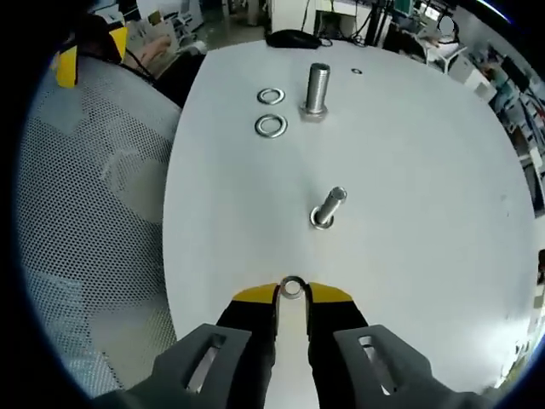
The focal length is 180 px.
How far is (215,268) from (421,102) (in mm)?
398

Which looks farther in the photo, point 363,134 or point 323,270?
point 363,134

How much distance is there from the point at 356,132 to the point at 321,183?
0.082 m

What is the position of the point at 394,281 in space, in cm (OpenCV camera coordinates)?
(10.2, 7.1, 13.5)

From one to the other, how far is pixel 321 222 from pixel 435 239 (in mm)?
139

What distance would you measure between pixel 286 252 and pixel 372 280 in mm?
81

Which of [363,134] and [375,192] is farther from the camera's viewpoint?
[363,134]

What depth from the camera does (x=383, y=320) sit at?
12.4 cm

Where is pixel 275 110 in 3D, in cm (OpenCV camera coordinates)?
(-1.2, -11.4, 19.5)

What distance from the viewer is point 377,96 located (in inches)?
8.28

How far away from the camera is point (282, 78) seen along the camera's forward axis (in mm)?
218

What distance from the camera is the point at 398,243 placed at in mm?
146

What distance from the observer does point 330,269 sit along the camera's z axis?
5.55 inches

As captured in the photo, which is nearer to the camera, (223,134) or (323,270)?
(323,270)

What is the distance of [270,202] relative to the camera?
159mm

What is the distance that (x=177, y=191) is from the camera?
16.4 centimetres

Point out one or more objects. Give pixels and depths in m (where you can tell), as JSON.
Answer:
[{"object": "larger threaded stud", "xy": [317, 88], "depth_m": 0.145}, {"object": "small metal washer", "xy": [292, 286], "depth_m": 0.121}, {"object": "black mouse", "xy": [292, 38]}, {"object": "white table", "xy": [409, 187], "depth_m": 0.164}, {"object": "small threaded stud", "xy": [327, 208], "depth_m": 0.113}, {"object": "tiny washer", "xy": [356, 71], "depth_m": 0.233}]

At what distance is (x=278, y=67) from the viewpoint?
0.230 meters
